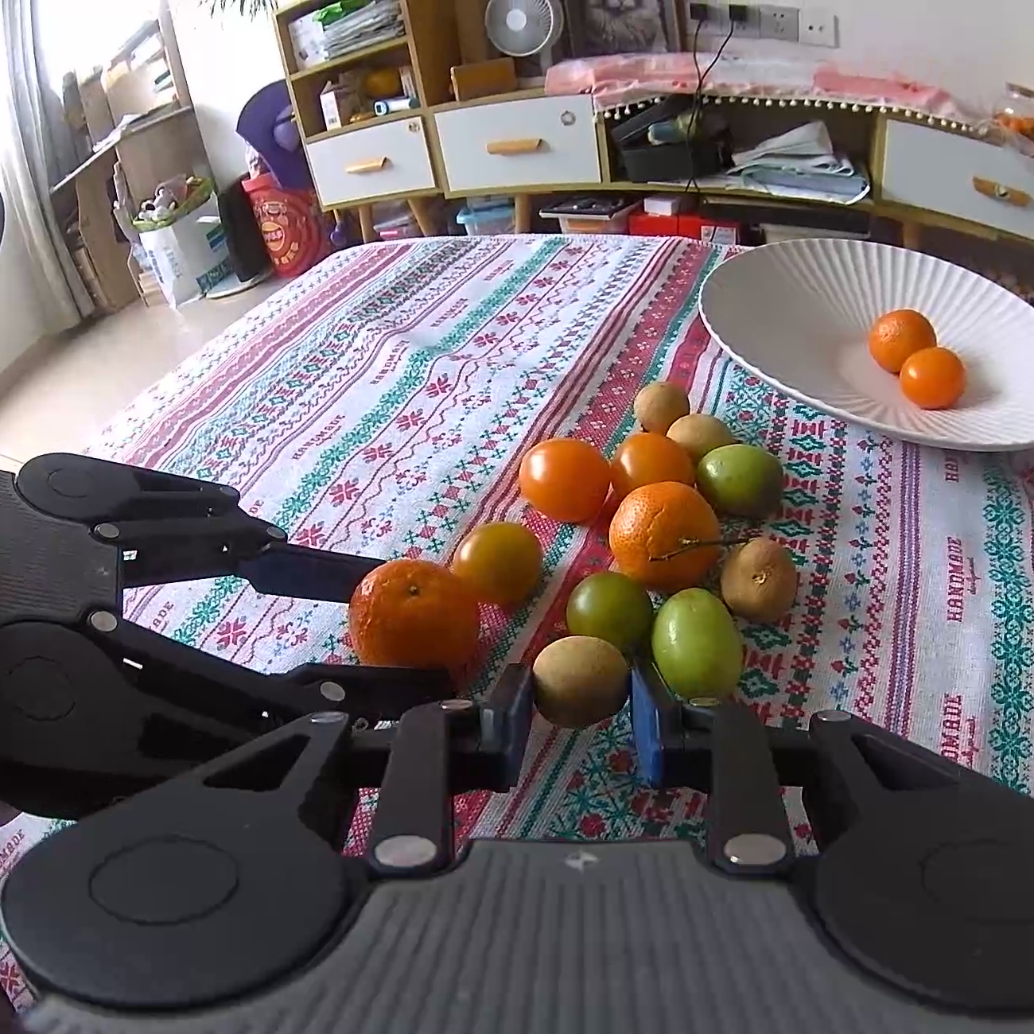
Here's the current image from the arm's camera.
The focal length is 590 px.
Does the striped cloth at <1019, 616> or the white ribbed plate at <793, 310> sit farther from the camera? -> the white ribbed plate
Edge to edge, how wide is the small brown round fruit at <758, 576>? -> 2.5 centimeters
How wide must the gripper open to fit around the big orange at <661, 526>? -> 3.7 centimeters
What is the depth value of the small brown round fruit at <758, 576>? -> 18.3 centimeters
